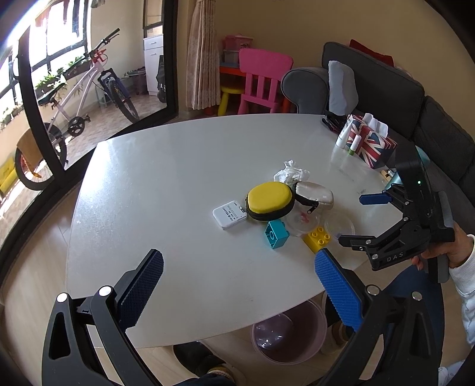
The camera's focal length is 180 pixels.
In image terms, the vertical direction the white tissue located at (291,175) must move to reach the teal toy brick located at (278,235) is down.
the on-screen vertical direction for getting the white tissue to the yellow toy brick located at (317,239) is down
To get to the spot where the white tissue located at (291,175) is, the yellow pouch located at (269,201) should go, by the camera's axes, 5 cm right, 5 cm up and 7 cm forward.
